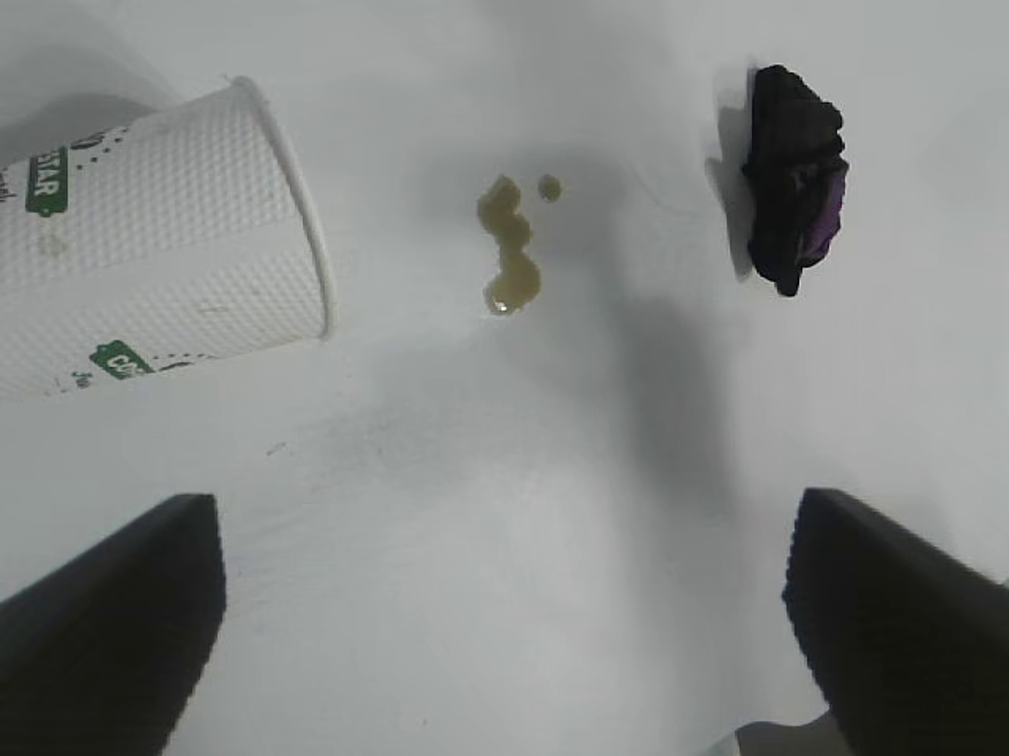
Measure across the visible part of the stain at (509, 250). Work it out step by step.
Real size ≈ 6.5 cm
Edges: (503, 176), (514, 310)
Size in the image = √((514 − 503)² + (310 − 176)²) = 134 px
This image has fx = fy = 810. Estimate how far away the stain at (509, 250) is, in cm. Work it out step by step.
Distance from the camera = focal length × real size ÷ size in the image = 810 × 6.5 ÷ 134 = 39.3 cm
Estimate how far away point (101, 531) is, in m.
0.30
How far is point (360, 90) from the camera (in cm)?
36.1
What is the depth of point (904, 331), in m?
0.48
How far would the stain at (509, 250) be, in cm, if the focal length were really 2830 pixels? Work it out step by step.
Distance from the camera = focal length × real size ÷ size in the image = 2830 × 6.5 ÷ 134 = 137.3 cm
